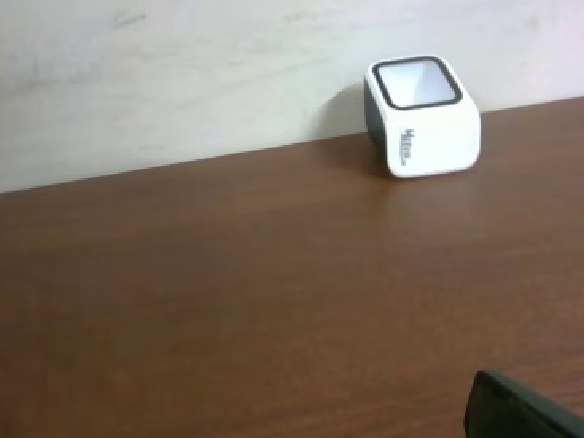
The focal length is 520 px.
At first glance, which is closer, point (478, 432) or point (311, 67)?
point (478, 432)

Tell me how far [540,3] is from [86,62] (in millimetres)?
513

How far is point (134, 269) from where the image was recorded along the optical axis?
431mm

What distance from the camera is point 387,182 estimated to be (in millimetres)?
537

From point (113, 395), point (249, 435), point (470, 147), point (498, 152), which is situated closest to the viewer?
point (249, 435)

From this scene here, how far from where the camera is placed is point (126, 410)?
30.4 centimetres

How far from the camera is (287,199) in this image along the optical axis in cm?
51.9

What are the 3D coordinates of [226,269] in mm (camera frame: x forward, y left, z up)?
(423, 55, -42)

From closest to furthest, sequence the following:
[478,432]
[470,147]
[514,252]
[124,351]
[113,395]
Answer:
[478,432] → [113,395] → [124,351] → [514,252] → [470,147]

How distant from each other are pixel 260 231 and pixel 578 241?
0.824 ft

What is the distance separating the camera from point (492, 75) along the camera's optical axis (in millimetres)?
656

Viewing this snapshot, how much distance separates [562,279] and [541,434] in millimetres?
349

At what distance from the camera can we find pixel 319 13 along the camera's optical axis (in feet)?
1.889

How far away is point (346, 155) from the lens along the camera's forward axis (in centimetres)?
59.7

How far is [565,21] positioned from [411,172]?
287mm

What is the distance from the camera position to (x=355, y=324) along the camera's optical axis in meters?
0.362

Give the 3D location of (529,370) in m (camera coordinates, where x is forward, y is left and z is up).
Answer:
(0.321, -0.136, -0.088)

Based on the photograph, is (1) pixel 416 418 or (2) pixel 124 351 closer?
(1) pixel 416 418

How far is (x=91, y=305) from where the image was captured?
39.3cm

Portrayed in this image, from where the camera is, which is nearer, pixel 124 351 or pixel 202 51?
pixel 124 351

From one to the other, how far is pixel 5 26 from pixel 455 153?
483 millimetres

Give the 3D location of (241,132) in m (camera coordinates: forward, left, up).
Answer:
(0.624, 0.063, 0.104)

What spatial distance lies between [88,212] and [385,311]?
12.88 inches
